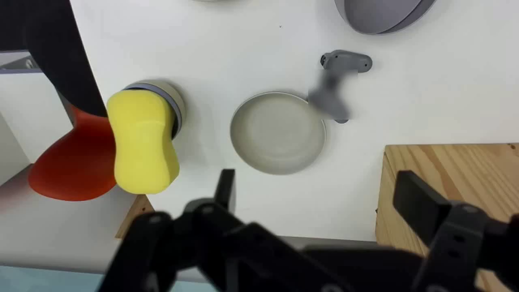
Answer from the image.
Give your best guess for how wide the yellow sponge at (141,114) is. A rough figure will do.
Approximately 11 cm.

